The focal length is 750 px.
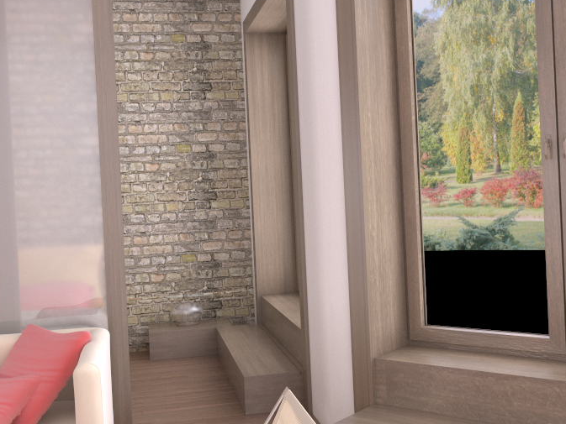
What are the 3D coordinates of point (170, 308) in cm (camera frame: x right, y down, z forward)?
(-102, 87, 679)

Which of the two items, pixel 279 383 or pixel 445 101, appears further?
pixel 279 383

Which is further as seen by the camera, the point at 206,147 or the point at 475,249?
the point at 206,147

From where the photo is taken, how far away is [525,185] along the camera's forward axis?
3743 mm

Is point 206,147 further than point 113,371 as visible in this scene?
Yes

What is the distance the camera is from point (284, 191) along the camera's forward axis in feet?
21.4

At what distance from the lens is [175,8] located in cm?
674

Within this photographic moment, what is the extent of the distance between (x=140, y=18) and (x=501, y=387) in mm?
4702

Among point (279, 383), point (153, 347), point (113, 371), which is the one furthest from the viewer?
point (153, 347)

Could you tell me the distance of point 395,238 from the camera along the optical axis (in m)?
4.13

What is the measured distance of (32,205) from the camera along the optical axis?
151 inches

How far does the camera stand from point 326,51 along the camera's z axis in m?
4.02

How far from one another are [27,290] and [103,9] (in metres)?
1.50

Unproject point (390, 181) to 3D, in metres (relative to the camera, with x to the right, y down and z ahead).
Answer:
(0.60, -0.17, 4.11)

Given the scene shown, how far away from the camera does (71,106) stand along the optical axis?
3.87m

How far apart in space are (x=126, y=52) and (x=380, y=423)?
4344 millimetres

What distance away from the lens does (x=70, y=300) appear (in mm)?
3892

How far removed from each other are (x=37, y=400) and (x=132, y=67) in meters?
4.10

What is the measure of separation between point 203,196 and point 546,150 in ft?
12.5

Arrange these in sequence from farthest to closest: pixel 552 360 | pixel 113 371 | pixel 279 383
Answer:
pixel 279 383 > pixel 113 371 > pixel 552 360

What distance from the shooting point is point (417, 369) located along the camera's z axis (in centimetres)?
378

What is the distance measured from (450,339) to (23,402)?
2.17 m

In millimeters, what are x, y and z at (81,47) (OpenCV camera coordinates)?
(-1041, -855, 3875)
